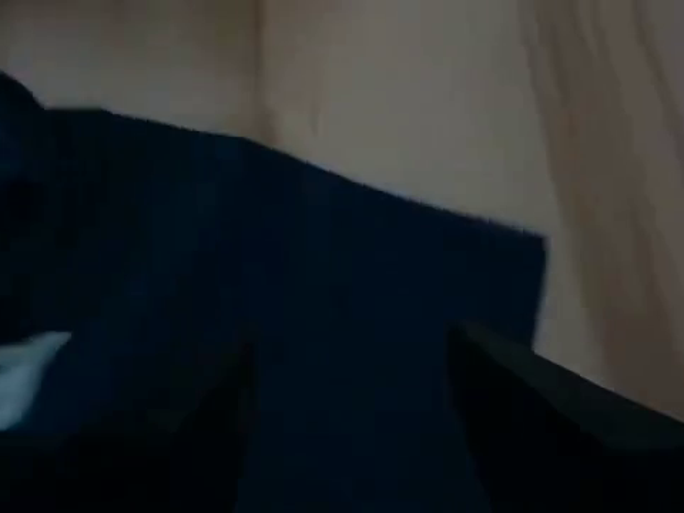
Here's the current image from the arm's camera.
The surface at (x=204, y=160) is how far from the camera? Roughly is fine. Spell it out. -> Eight inches.
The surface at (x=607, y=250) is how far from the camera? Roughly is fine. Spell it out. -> Seven inches.
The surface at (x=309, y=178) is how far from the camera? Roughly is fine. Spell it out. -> Eight inches.
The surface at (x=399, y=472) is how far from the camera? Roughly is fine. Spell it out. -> Six inches.
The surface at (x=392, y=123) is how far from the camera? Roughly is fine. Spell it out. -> Eight inches.
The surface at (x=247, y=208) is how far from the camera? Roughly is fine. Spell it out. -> Seven inches.
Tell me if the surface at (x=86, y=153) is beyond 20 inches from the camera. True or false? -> False.
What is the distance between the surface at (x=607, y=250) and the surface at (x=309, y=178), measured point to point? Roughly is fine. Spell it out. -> Five inches.
